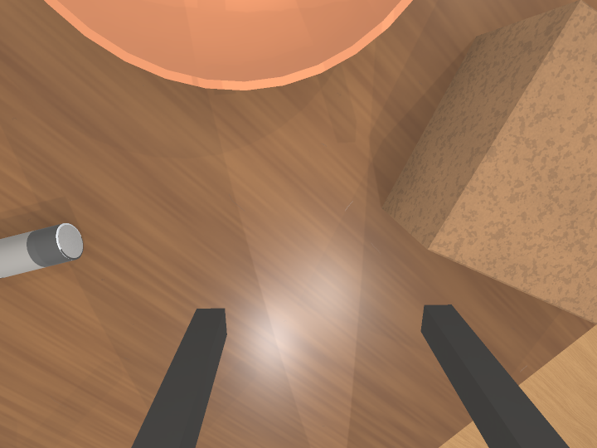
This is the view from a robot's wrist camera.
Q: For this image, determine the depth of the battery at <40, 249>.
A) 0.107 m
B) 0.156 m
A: B
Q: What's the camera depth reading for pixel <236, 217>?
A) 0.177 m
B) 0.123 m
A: A
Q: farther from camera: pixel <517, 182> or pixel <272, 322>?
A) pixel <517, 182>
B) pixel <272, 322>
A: B
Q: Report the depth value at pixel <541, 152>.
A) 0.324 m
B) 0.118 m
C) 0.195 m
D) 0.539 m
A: B
